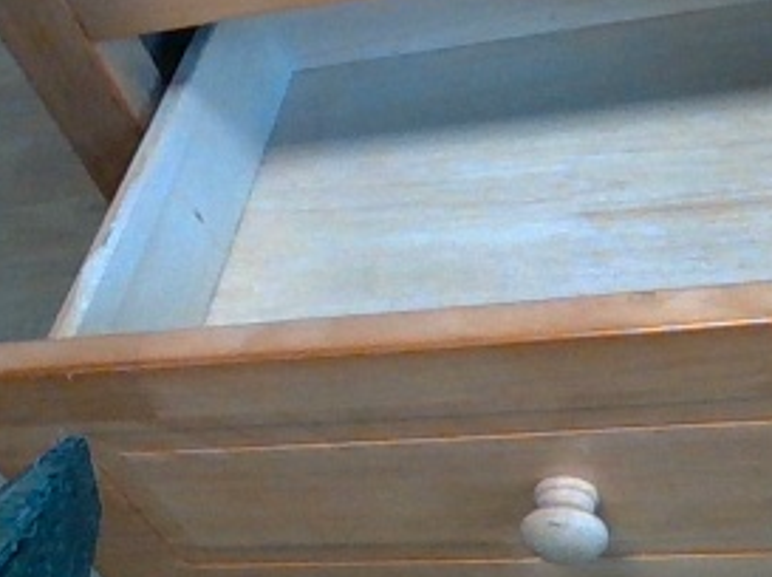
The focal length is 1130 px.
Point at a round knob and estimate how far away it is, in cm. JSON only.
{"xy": [561, 533], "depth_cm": 31.7}
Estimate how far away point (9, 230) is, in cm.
111.4
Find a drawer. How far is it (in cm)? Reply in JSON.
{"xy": [742, 236], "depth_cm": 43.1}
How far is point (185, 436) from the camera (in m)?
0.34
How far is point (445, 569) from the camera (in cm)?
37.4
